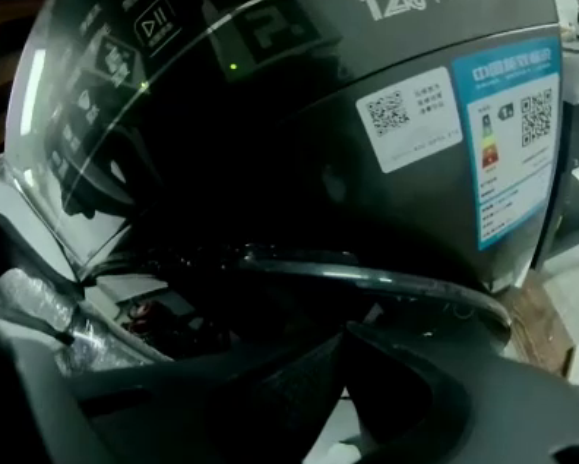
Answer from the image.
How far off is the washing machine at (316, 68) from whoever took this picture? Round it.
~0.06 meters
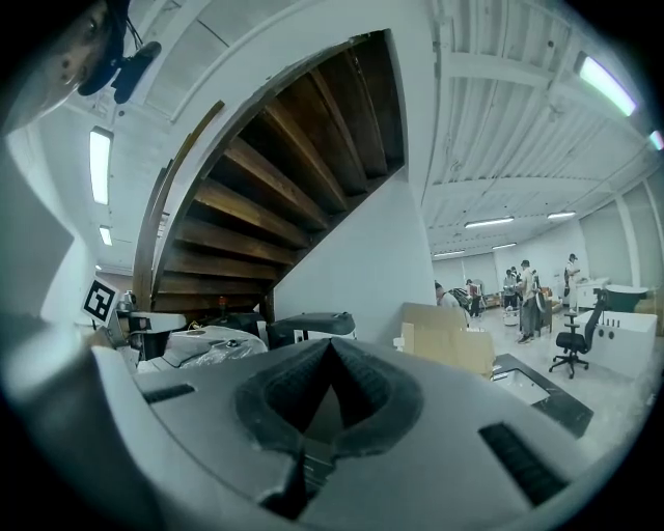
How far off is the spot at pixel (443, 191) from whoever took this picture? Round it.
~1.88 meters
